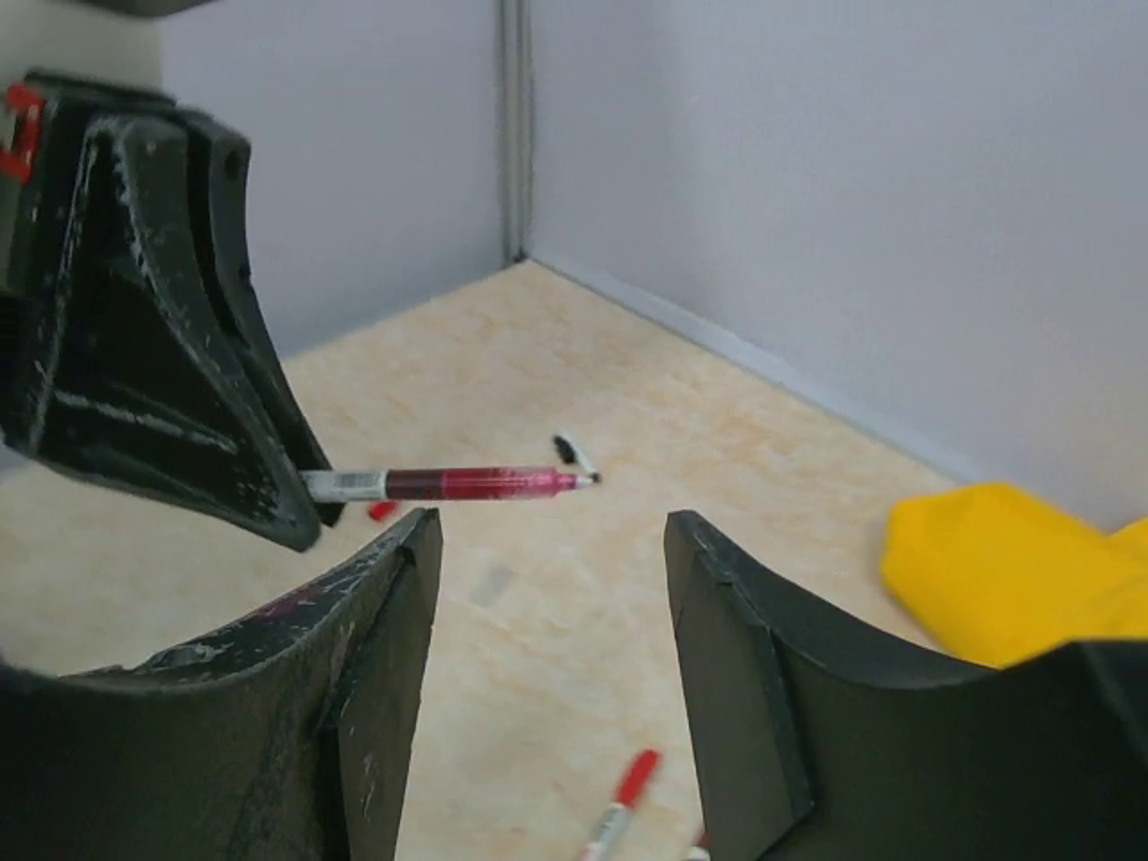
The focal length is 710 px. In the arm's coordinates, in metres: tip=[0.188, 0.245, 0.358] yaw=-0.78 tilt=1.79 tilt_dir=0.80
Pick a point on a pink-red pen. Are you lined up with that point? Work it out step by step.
Pink-red pen: pixel (612, 826)
Where the gripper would land if lowered vertically: below the image
Gap right in the image ≈ 0.049 m
Gap up in the image ≈ 0.084 m
Image right, in the arm's axes = (cos(yaw), sin(yaw)) = (cos(-0.78), sin(-0.78)) = (0.711, -0.703)
Image up, in the arm's axes = (-sin(yaw), cos(yaw)) = (0.703, 0.711)
Move = gap right × image right + gap up × image up = 0.049 × (0.711, -0.703) + 0.084 × (0.703, 0.711) = (0.094, 0.025) m
New position = tip + move = (0.188, 0.245) + (0.094, 0.025) = (0.282, 0.270) m
Distance to move = √(0.094² + 0.025²) = 0.097 m
Lined up (within 0.02 m)? 0.097 ≥ 0.02, so no
